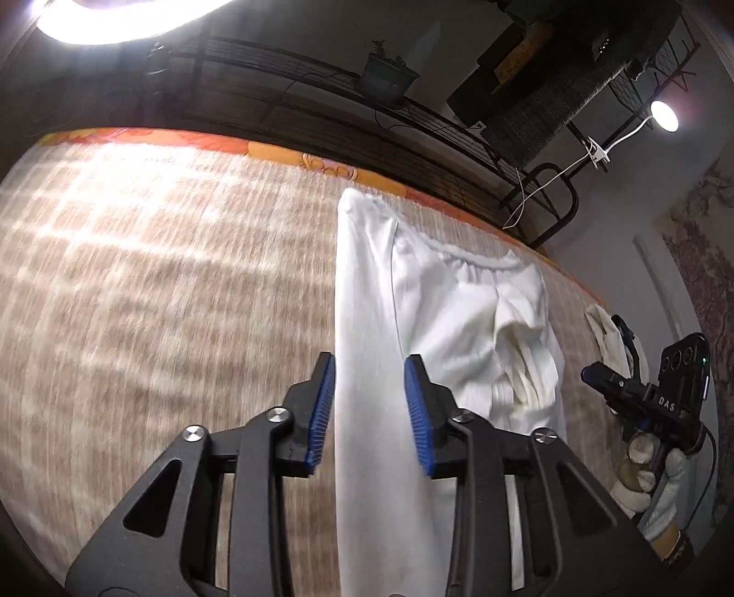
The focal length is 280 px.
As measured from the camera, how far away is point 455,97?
0.751 metres

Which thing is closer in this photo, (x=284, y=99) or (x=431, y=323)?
(x=431, y=323)

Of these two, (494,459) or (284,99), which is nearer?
(494,459)

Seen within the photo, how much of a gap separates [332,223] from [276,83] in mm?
995

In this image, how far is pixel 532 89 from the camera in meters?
0.474

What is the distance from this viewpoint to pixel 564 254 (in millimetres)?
1187

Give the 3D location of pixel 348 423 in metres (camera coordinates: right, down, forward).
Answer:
(-0.009, 0.064, 0.127)

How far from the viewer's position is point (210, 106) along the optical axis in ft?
2.081

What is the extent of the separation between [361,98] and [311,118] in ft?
1.015

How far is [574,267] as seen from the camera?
1.122 m

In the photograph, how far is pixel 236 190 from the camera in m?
0.177

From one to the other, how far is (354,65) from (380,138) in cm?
31.9

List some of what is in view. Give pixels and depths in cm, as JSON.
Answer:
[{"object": "brown checked bed cover", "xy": [161, 299], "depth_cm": 12.1}, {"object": "white garment", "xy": [367, 322], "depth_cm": 16.1}]

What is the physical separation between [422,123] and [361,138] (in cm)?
26.9

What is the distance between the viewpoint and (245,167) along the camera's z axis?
0.191 metres

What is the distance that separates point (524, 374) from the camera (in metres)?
0.185

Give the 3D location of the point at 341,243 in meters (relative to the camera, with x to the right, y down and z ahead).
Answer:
(-0.018, -0.032, 0.186)

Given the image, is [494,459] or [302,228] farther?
[302,228]
